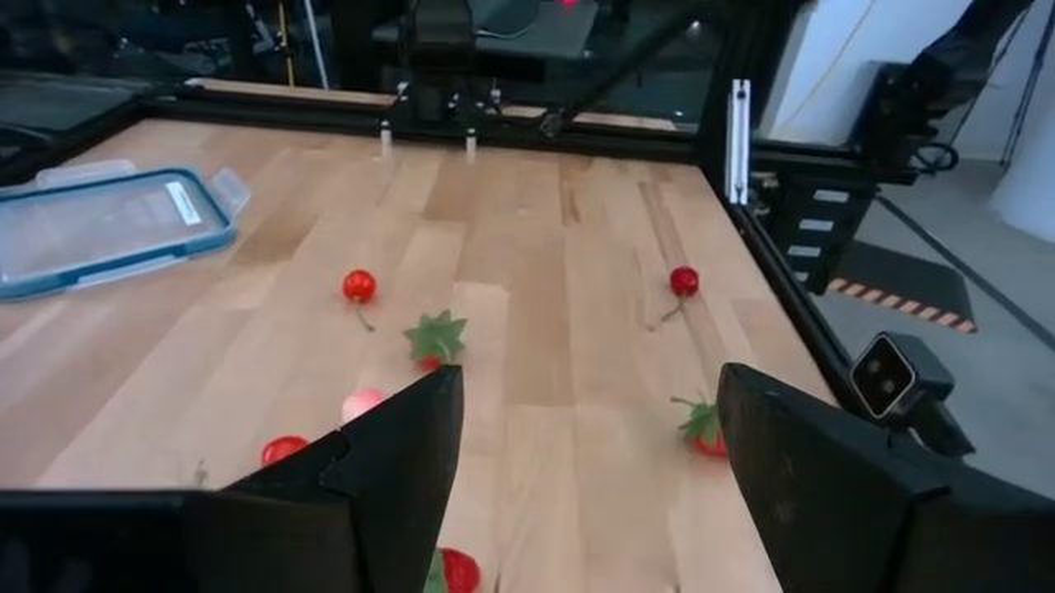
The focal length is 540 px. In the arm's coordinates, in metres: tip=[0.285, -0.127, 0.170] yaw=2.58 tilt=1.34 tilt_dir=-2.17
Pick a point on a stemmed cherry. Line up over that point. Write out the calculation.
Stemmed cherry: at (683, 282)
Where the gripper would land: below the image
Error right in the image ≈ 0.137 m
Error up in the image ≈ 0.306 m
Image right, in the arm's axes = (cos(yaw), sin(yaw)) = (cos(2.58), sin(2.58)) = (-0.846, 0.533)
Image up, in the arm's axes = (-sin(yaw), cos(yaw)) = (-0.533, -0.846)
Move = error right · image right + error up · image up = 0.137 · (-0.846, 0.533) + 0.306 · (-0.533, -0.846) = (-0.279, -0.186) m
Target = tip + move = (0.285, -0.127) + (-0.279, -0.186) = (0.006, -0.313) m
Length of the move = √((-0.279)² + (-0.186)²) = 0.335 m
Lined up already (within 0.02 m)? 0.335 ≥ 0.02, so no
